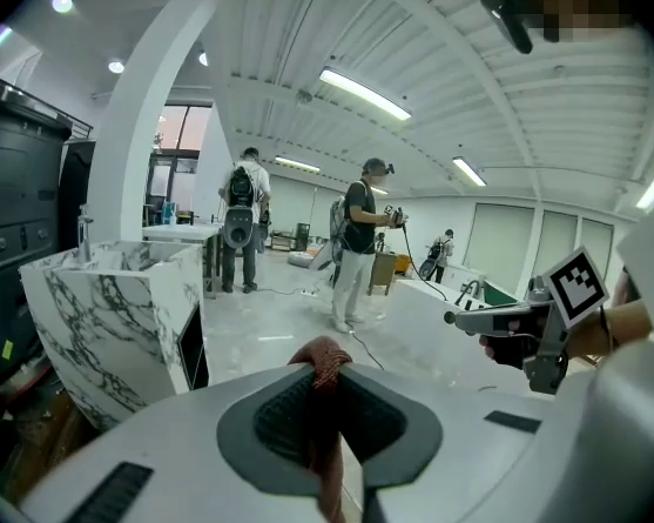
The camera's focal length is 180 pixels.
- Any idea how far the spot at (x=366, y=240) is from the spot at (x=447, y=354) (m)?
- Just about 1.229 meters.
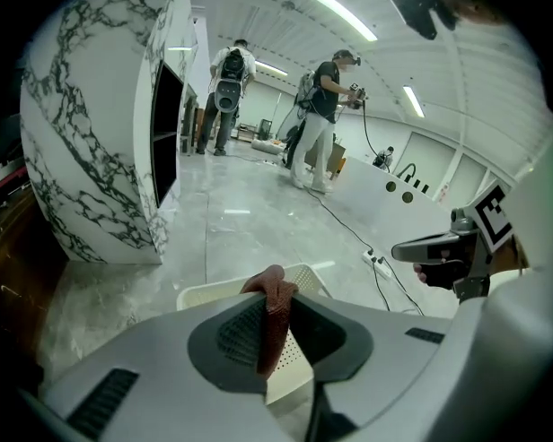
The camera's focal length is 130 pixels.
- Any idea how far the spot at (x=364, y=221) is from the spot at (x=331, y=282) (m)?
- Just about 1.177 meters.
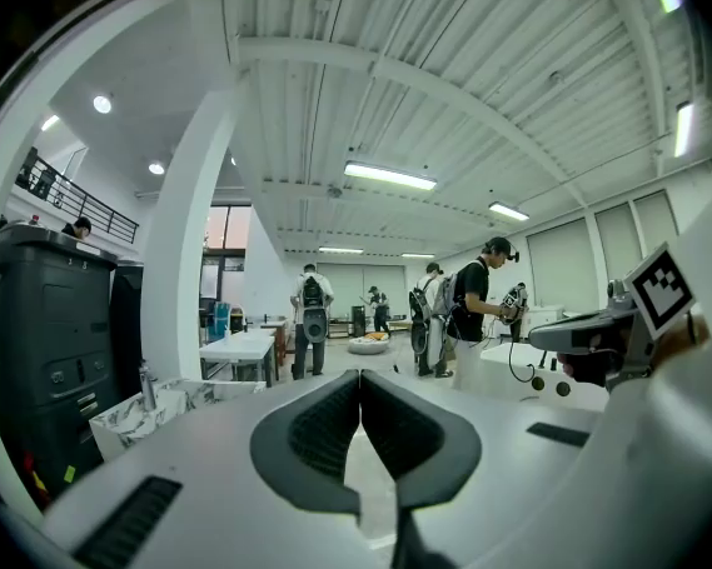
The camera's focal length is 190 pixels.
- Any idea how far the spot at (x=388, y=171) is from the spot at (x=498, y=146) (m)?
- Just about 1.495 meters.
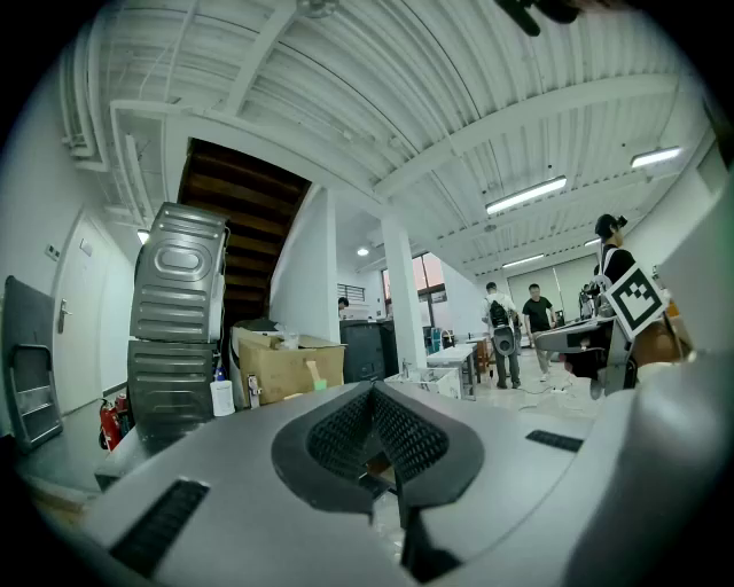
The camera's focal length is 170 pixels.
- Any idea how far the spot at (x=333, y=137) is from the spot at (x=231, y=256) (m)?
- Just about 1.781 meters.
